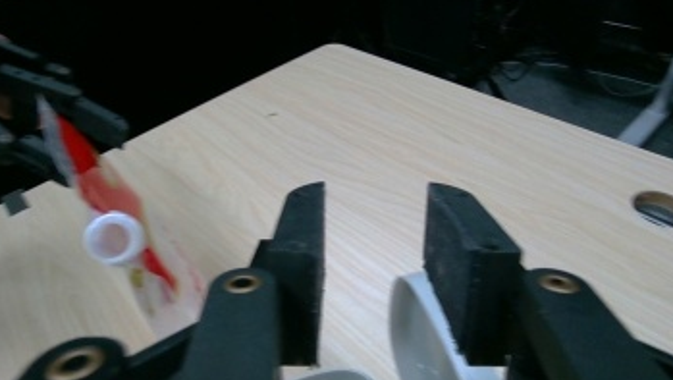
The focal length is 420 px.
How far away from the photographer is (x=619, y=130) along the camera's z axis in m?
1.44

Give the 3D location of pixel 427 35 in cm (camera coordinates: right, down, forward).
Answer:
(34.0, -57.9, 156.4)

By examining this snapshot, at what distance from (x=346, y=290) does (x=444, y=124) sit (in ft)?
0.87

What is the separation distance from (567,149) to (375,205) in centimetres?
23.2

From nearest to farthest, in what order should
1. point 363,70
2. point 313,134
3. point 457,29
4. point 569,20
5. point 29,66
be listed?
point 29,66
point 313,134
point 363,70
point 457,29
point 569,20

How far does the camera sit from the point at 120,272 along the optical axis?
0.40 metres

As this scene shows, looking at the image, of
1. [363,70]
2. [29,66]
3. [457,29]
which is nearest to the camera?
[29,66]

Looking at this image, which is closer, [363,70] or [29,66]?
[29,66]

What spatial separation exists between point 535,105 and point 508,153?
4.205 ft

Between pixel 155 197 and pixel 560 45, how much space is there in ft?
5.87

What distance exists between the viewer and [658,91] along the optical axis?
1.55 meters

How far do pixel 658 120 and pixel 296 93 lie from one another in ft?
4.60

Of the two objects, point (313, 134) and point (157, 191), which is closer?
point (157, 191)

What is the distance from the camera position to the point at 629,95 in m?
1.56

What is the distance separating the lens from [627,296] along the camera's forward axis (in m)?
0.33

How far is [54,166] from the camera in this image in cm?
25.6

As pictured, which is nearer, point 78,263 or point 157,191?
point 78,263

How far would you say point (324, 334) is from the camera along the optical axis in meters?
0.33

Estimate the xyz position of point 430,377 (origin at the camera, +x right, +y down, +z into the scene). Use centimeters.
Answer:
(4.0, 7.9, 17.5)

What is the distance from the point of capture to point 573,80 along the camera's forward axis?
168.1 centimetres

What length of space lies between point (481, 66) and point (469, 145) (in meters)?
1.32

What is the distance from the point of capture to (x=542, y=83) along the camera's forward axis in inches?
66.16

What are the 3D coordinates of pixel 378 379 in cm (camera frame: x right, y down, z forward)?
(3.1, 13.7, 30.1)
